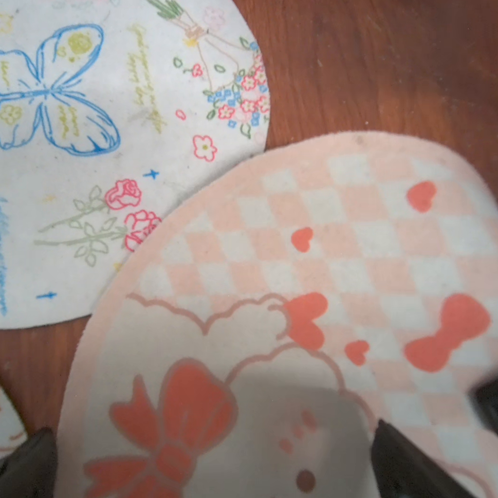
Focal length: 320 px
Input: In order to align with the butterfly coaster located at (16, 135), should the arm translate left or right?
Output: left
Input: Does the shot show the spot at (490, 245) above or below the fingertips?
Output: above
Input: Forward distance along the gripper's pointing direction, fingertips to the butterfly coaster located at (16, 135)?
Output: 0.062 meters
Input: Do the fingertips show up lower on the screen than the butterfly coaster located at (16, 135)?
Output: yes
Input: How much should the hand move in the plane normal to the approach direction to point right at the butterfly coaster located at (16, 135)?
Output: left by 0.075 meters, then up by 0.071 meters
